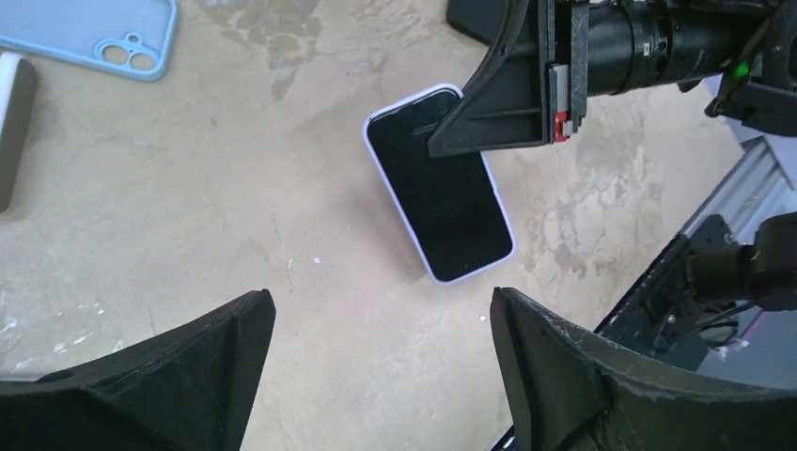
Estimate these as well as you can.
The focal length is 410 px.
**Question:** By how much, and which way, is the light blue phone case located at (65,30) off to the side of the gripper? [millimetres]
**Answer:** Left: 236 millimetres

**Question:** Would the hand remain short of the light blue phone case located at (65,30) following a 100 millimetres forward move along its axis?
**Answer:** Yep

